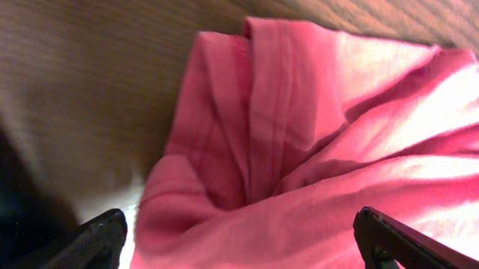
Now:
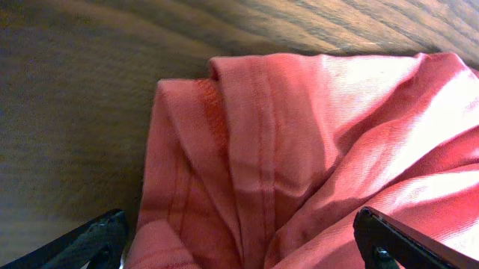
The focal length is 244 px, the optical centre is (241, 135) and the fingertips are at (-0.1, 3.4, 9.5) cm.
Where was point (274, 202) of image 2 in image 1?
[282, 153]
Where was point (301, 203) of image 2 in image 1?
[307, 157]
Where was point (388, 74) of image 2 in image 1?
[401, 59]
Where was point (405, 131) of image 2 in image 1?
[408, 110]
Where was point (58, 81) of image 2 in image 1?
[122, 23]
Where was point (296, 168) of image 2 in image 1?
[305, 125]
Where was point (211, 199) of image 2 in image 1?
[228, 142]
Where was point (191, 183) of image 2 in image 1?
[214, 125]
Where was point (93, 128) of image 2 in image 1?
[143, 67]
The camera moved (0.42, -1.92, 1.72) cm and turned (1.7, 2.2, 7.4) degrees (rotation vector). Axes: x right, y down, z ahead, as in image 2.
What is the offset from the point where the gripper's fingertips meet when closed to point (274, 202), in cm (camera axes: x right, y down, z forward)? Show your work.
Match in image 1: (282, 153)
Lens distortion: small
Without the rotation = (282, 153) rotated by (-1.7, -2.2, -7.4) degrees = (275, 155)
Parallax in y = 155 − 202 = -47 px
Pixels from centre = 155 − 135 = 20 px
Depth = (focal length × move down − pixels from centre × move ahead) / parallax = (244 × (-1.92) − 20 × 1.72) / (-47) = (-468.48 − 34.4) / (-47) = -502.88 / (-47) = 10.7 cm
Right of the camera = (x − centre x) × depth / focal length = (274 − 241) × 10.7 / 244 = 1.4 cm
Down from the camera = (y − centre y) × depth / focal length = (202 − 135) × 10.7 / 244 = 2.9 cm
Offset = (right, down, depth) − fingertips = (1.4, 2.9, 10.7) − (-0.1, 3.4, 9.5) = (1.5, -0.5, 1.2) cm
Would closing now pinch that exact spot? maybe
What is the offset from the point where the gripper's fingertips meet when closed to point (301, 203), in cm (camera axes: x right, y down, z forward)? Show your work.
Match in image 1: (307, 157)
Lens distortion: small
Without the rotation = (307, 157) rotated by (-1.7, -2.2, -7.4) degrees = (300, 156)
Parallax in y = 156 − 203 = -47 px
Pixels from centre = 156 − 135 = 21 px
Depth = (focal length × move down − pixels from centre × move ahead) / parallax = (244 × (-1.92) − 21 × 1.72) / (-47) = (-468.48 − 36.12) / (-47) = -504.6 / (-47) = 10.7 cm
Right of the camera = (x − centre x) × depth / focal length = (301 − 241) × 10.7 / 244 = 2.6 cm
Down from the camera = (y − centre y) × depth / focal length = (203 − 135) × 10.7 / 244 = 3.0 cm
Offset = (right, down, depth) − fingertips = (2.6, 3.0, 10.7) − (-0.1, 3.4, 9.5) = (2.7, -0.4, 1.2) cm
Would closing now pinch that exact spot? maybe
